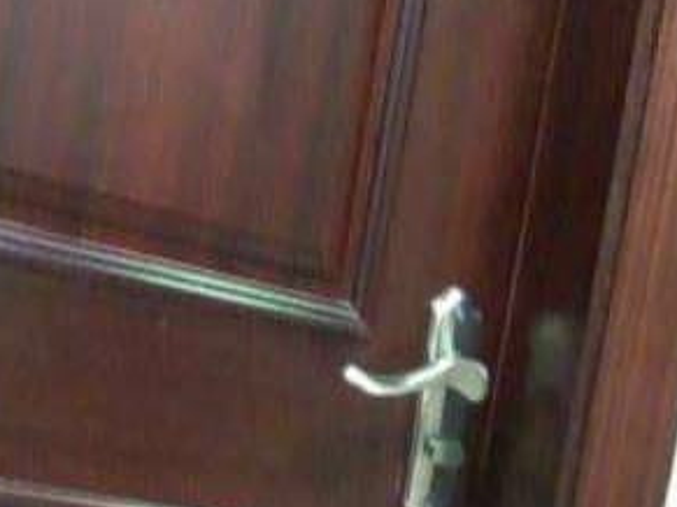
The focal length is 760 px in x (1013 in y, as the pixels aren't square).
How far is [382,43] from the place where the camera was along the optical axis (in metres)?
0.610

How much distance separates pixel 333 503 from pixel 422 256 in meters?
0.166

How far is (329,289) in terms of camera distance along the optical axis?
24.04 inches

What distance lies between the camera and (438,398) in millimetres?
630

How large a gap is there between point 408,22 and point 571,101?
13.3 centimetres

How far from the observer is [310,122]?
596 mm

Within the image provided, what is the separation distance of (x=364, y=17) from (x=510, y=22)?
0.122 meters

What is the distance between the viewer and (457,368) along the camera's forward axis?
1.965ft

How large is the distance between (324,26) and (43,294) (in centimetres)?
26.0

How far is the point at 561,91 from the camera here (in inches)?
24.87

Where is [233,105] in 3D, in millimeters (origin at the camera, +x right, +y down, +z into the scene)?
(-80, -84, 577)

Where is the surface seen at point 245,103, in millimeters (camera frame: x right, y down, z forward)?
(-71, -85, 580)

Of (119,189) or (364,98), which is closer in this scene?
(119,189)

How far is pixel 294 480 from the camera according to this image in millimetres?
609

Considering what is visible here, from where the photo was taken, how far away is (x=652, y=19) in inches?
22.51

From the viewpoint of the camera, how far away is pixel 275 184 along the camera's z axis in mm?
591

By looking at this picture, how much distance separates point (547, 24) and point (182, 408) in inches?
14.62

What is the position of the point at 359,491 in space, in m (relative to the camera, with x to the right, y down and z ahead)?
(0.016, 0.146, 0.627)

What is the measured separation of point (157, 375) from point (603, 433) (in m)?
0.324

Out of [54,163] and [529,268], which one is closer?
[54,163]

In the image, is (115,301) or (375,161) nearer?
(115,301)
